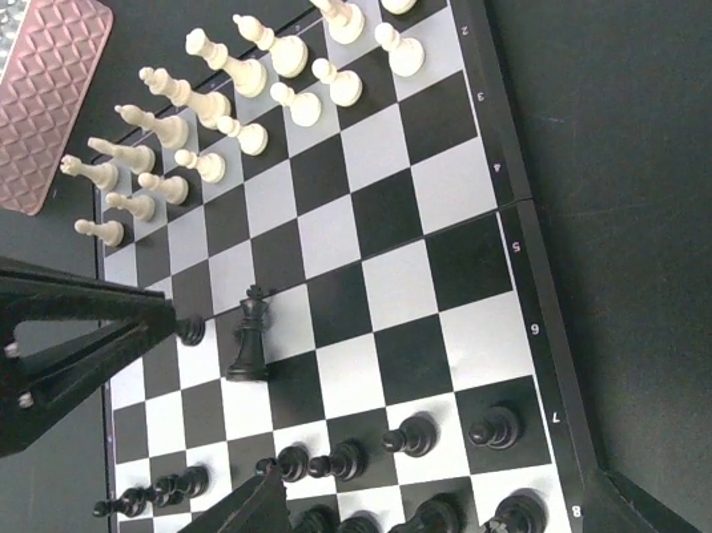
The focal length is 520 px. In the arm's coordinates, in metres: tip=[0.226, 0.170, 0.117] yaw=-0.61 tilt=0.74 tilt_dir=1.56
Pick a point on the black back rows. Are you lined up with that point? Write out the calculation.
Black back rows: at (437, 524)
Spot straight below the gripper: (561, 449)
Offset right in the picture ≈ -0.043 m
Offset up in the picture ≈ -0.028 m
Picture right, in the arm's axes = (cos(yaw), sin(yaw)) = (cos(-0.61), sin(-0.61)) = (0.820, -0.573)
Picture up, in the arm's axes = (-sin(yaw), cos(yaw)) = (0.573, 0.820)
Move = offset right × picture right + offset up × picture up = -0.043 × (0.820, -0.573) + (-0.028) × (0.573, 0.820) = (-0.051, 0.002) m
Target = tip + move = (0.226, 0.170) + (-0.051, 0.002) = (0.175, 0.172) m
Distance to move = √((-0.051)² + 0.002²) = 0.051 m
Lined up (within 0.02 m)? 0.051 ≥ 0.02, so no
